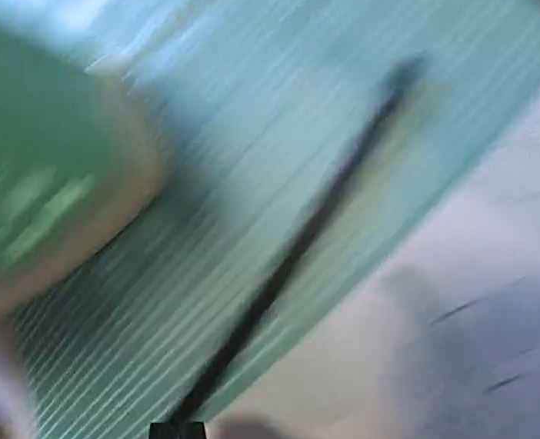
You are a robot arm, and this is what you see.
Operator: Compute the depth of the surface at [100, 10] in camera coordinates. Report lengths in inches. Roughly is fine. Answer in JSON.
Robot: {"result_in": 7}
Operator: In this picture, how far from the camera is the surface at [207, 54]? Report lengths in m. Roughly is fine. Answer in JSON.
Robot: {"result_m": 0.15}
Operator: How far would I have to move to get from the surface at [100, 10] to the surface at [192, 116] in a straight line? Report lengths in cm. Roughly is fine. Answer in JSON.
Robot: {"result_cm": 7}
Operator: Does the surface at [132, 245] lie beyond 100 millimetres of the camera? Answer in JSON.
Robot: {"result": true}
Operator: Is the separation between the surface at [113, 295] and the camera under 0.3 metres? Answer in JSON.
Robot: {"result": true}
